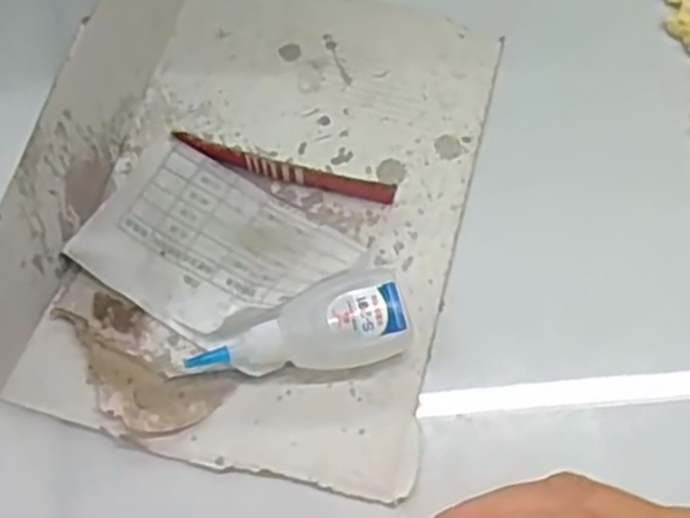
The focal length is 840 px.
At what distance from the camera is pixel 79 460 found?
0.325 meters

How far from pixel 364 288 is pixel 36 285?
0.433 feet

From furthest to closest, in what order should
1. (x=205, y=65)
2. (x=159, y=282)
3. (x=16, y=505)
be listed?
(x=205, y=65) > (x=159, y=282) > (x=16, y=505)

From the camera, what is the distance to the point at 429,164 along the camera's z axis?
0.386 metres

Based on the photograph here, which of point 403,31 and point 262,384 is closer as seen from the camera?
point 262,384

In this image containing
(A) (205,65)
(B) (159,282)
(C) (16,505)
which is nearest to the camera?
(C) (16,505)

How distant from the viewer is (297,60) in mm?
405

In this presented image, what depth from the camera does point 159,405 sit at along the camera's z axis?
0.335 meters

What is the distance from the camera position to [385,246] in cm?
36.9

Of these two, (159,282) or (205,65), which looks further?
(205,65)

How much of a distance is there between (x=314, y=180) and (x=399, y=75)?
0.072 metres

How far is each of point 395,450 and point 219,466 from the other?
0.069 meters

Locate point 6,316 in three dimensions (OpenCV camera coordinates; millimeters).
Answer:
(-131, 22, 324)

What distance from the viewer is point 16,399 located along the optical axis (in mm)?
331

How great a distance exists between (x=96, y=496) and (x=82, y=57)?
17.6cm

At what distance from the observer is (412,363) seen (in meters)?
0.350

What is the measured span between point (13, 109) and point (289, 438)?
0.656 ft

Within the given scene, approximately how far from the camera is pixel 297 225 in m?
0.364

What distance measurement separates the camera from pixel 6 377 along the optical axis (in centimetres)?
33.1

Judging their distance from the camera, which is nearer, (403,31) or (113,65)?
(113,65)

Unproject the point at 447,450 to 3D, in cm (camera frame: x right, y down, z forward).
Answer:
(4.1, 7.6, 33.7)

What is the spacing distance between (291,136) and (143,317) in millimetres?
108

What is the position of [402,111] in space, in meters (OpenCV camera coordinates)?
(0.027, -0.069, 0.396)
